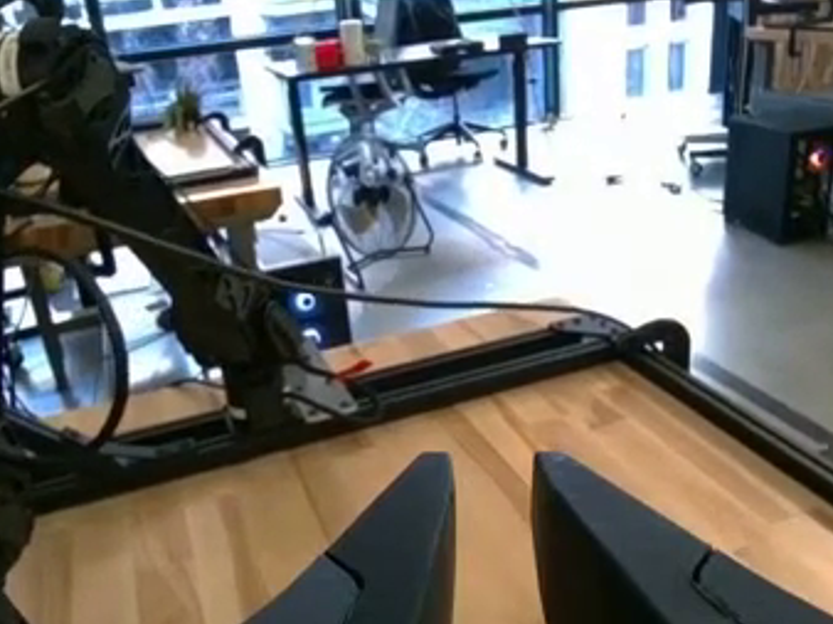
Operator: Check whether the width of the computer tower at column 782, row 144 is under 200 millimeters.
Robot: No
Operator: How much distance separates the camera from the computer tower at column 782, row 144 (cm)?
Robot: 330.6 centimeters
